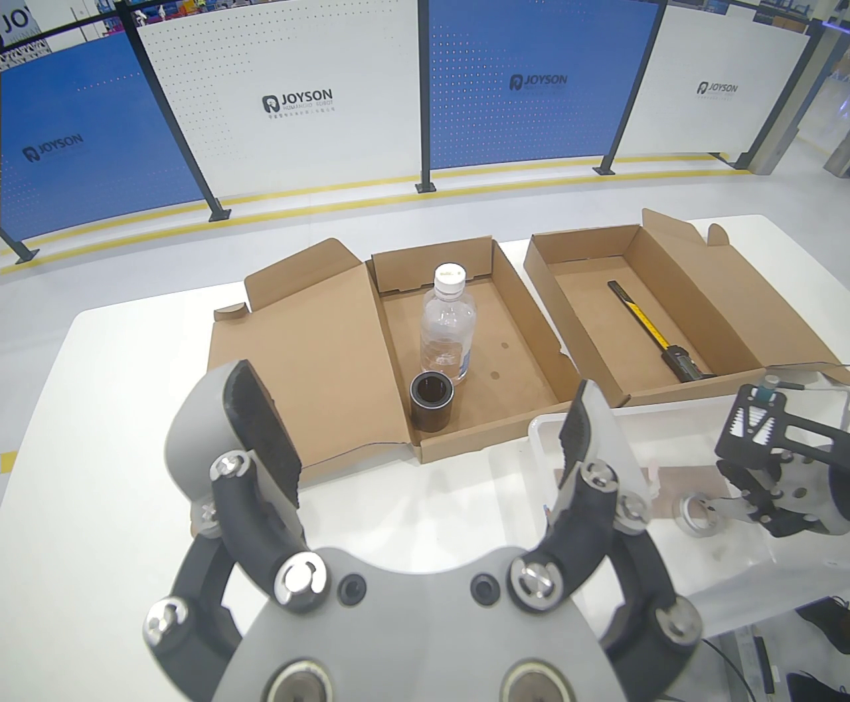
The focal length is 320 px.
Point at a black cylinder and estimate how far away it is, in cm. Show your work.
Location: (431, 399)
Edge pixels: (411, 402), (453, 402)
Size in the image = 453 − 411 = 42 px
Real size ≈ 4.7 cm
Distance = focal length × real size / size in the image = 320 × 4.7 / 42 = 35.8 cm
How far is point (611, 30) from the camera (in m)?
1.734
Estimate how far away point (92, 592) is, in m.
0.311
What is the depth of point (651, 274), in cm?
53.9
